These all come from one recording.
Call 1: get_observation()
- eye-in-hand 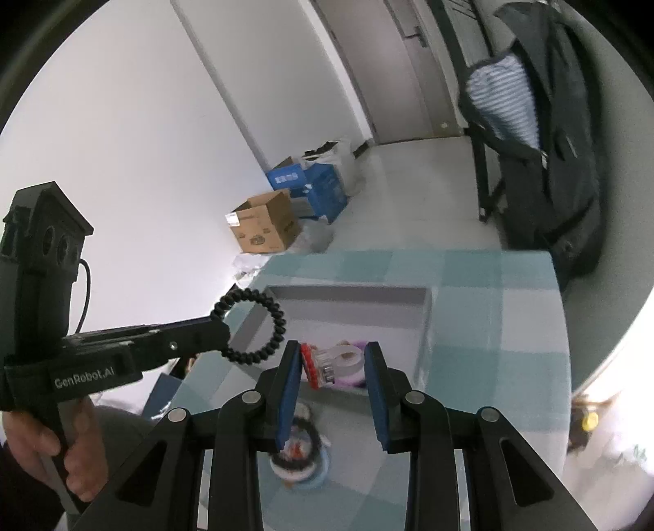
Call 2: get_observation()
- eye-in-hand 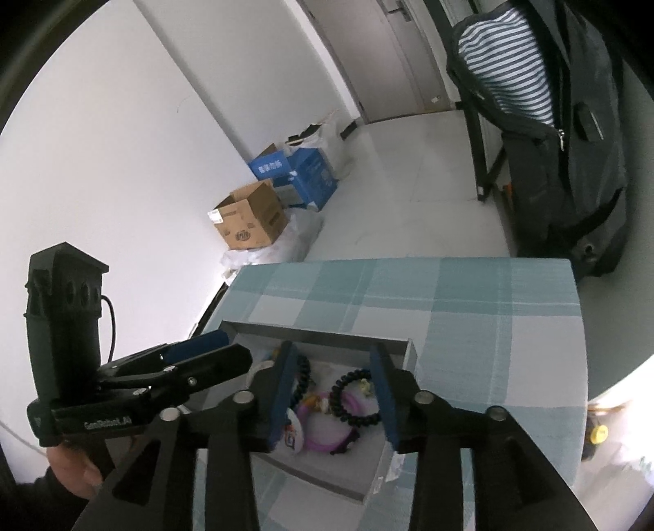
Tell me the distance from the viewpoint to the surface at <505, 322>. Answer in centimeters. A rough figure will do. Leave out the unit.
17
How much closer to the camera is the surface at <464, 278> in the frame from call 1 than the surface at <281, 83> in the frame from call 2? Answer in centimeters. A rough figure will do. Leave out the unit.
100
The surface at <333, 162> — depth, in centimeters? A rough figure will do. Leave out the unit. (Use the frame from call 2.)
132
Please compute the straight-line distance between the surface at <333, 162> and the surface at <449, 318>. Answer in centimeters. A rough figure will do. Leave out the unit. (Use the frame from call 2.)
134
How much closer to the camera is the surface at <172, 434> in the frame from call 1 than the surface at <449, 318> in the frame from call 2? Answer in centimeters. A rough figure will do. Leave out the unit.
14
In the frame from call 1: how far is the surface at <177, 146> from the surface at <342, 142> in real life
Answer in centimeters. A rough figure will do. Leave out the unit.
95
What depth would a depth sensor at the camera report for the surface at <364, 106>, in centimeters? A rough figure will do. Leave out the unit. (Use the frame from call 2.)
190
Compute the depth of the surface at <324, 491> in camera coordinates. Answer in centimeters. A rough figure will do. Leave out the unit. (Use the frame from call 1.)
15
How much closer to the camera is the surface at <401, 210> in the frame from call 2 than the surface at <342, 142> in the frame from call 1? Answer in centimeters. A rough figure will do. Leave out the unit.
37
